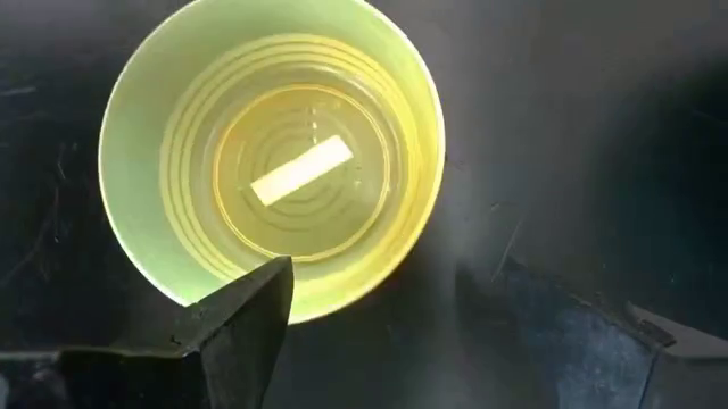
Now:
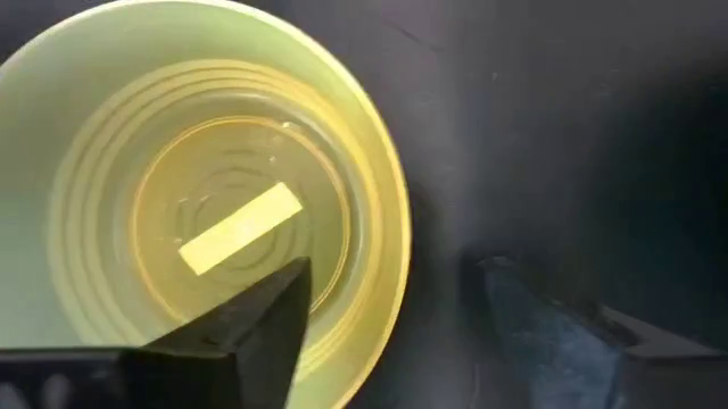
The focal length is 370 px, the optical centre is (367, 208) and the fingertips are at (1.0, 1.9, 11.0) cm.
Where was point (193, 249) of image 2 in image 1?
[263, 183]
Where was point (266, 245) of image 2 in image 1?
[322, 185]
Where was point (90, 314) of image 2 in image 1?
[181, 220]
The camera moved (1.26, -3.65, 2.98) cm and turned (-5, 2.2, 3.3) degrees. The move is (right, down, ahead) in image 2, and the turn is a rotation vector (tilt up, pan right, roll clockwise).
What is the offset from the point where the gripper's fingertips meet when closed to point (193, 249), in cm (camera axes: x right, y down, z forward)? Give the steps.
Same point in image 1: (263, 183)
Lens distortion: small
With the camera's turn undone = (263, 183) rotated by (5, -2.2, -3.3) degrees = (244, 156)
Disparity in y = 156 - 249 = -93 px
Pixels from centre = 156 - 208 = -52 px
Depth = (focal length * move down - pixels from centre * move ahead) / disparity = (370 * (-3.65) - (-52) * 2.98) / (-93) = (-1350.5 - (-154.96)) / (-93) = -1195.54 / (-93) = 12.9 cm
Right of the camera = (x - centre x) * depth / focal length = (193 - 367) * 12.9 / 370 = -6.1 cm
Down from the camera = (y - centre y) * depth / focal length = (249 - 208) * 12.9 / 370 = 1.4 cm
Offset = (right, down, depth) - fingertips = (-6.1, 1.4, 12.9) - (1.0, 1.9, 11.0) = (-7.1, -0.5, 1.9) cm
Would the fingertips close on that exact spot? no
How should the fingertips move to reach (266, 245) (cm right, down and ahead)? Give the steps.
Same point in image 1: (322, 185)
Lens distortion: small
With the camera's turn undone = (322, 185) rotated by (5, -2.2, -3.3) degrees = (305, 155)
Disparity in y = 155 - 245 = -90 px
Pixels from centre = 155 - 208 = -53 px
Depth = (focal length * move down - pixels from centre * move ahead) / disparity = (370 * (-3.65) - (-53) * 2.98) / (-90) = (-1350.5 - (-157.94)) / (-90) = -1192.56 / (-90) = 13.3 cm
Right of the camera = (x - centre x) * depth / focal length = (266 - 367) * 13.3 / 370 = -3.6 cm
Down from the camera = (y - centre y) * depth / focal length = (245 - 208) * 13.3 / 370 = 1.3 cm
Offset = (right, down, depth) - fingertips = (-3.6, 1.3, 13.3) - (1.0, 1.9, 11.0) = (-4.6, -0.6, 2.3) cm
Would the fingertips close on that exact spot? no
